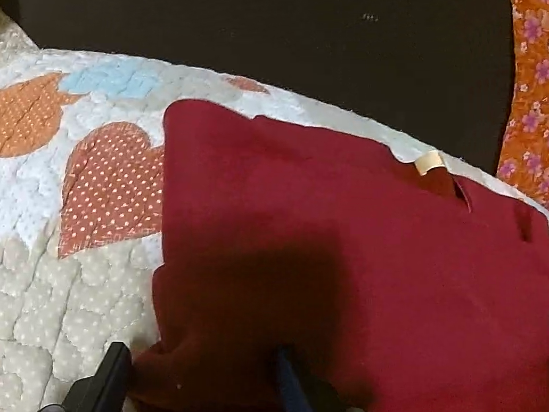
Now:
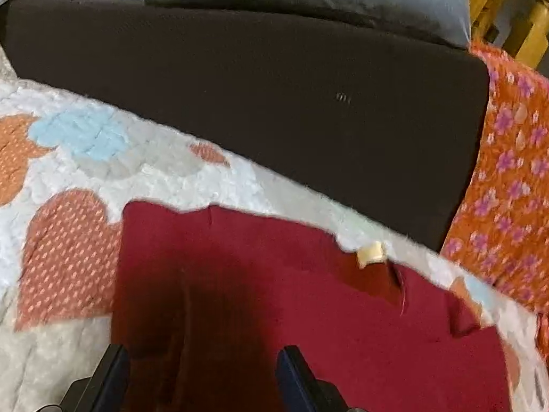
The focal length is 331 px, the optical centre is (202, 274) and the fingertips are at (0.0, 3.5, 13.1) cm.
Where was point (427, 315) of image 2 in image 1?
[494, 221]
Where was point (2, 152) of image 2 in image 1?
[34, 105]
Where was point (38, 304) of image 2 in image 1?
[82, 230]
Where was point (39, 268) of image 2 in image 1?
[81, 196]
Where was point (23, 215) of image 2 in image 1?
[61, 152]
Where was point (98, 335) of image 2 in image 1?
[149, 253]
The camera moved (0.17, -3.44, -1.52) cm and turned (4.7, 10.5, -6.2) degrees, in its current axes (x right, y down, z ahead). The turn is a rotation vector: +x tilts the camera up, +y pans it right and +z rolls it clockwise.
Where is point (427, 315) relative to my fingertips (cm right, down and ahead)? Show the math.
Match in image 1: (494, 221)
Lens distortion: too large to triangulate
Estimated depth ~ 25.2 cm
Right of the camera ~ 20.8 cm
Down from the camera ~ 3.8 cm
From the fingertips = (right, down, depth) - fingertips = (20.8, 3.8, 25.2) - (0.0, 3.5, 13.1) = (20.8, 0.3, 12.1) cm
Between the fingers? no
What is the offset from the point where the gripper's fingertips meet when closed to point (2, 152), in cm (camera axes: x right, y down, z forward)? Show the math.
Match in image 1: (34, 105)
Lens distortion: too large to triangulate
Estimated depth ~ 20.1 cm
Right of the camera ~ -14.9 cm
Down from the camera ~ -9.1 cm
From the fingertips = (right, down, depth) - fingertips = (-14.9, -9.1, 20.1) - (0.0, 3.5, 13.1) = (-14.9, -12.6, 7.0) cm
Between the fingers? no
